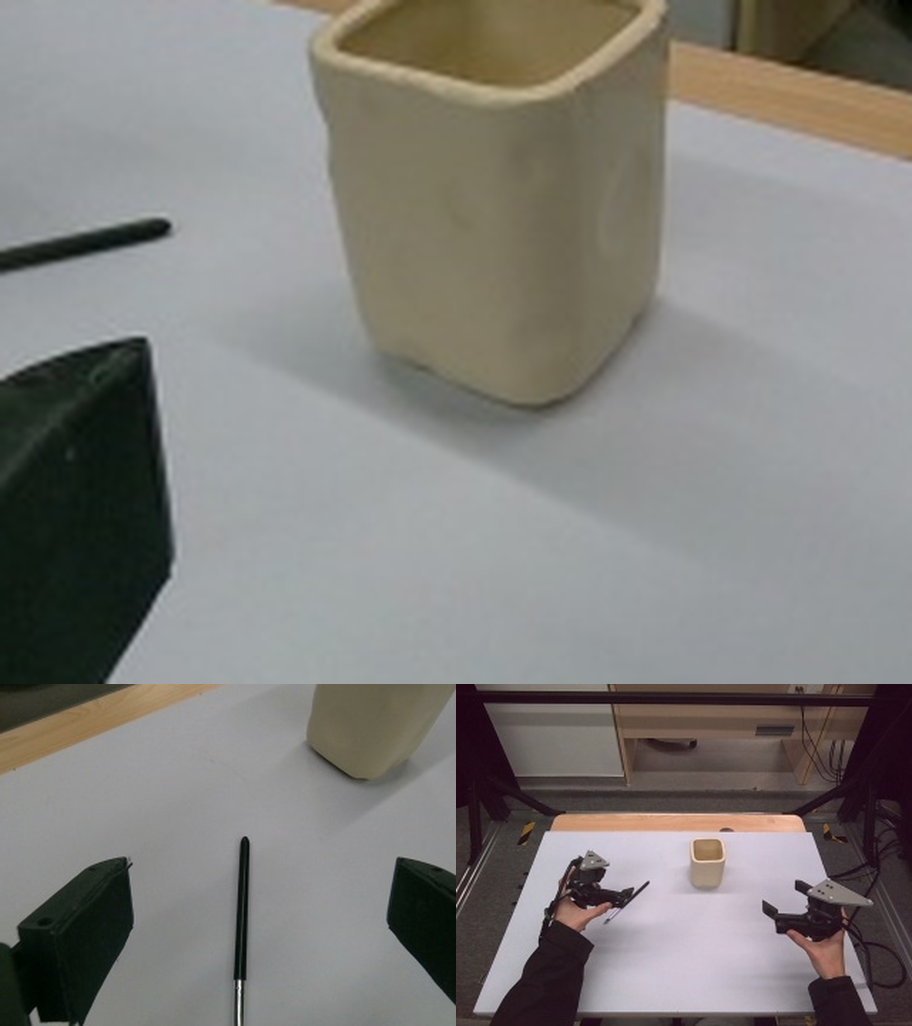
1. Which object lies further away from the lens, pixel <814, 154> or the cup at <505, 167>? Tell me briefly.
pixel <814, 154>
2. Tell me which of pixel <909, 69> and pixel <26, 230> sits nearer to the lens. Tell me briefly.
Pixel <26, 230> is nearer the lens.
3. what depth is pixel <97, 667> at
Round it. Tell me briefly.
8cm from the camera.
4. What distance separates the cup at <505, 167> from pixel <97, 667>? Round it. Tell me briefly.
Somewhere around 19cm.
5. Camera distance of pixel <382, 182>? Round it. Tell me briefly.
Its depth is about 28cm.
